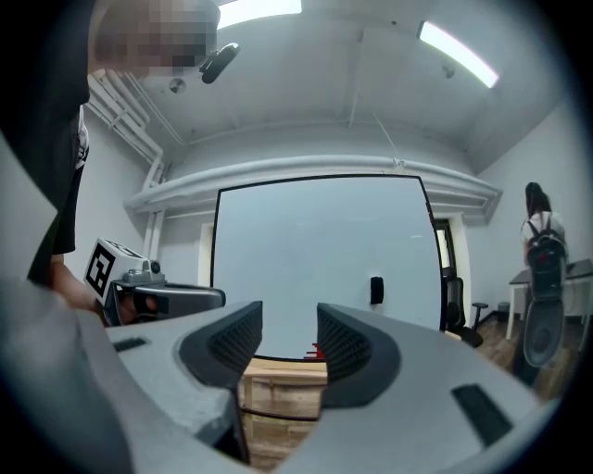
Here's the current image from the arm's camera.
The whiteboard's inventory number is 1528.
> Next, the distance between the whiteboard at column 315, row 259 and the eraser at column 376, row 289. Report lengths in meters. Roughly is fine.
0.31
> How much distance separates the camera from the eraser at column 376, row 289, in meters? Roughly is fine.
0.54
> What is the depth value of the whiteboard at column 315, row 259, in meters? Roughly is fine.
0.64
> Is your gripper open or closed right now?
The gripper is open, with a gap between its two jaws.
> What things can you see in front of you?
I can see a whiteboard with a black object on it, some small red items near its bottom edge, a person holding a device with a black-and-white marker tag, another person with a backpack, a table, a chair, pipes and ceiling lights.
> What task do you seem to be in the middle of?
It looks like a task at the whiteboard, perhaps wiping it or handling the black object on it, but nothing is being held yet.
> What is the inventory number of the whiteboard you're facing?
The whiteboard's inventory number is 1528.
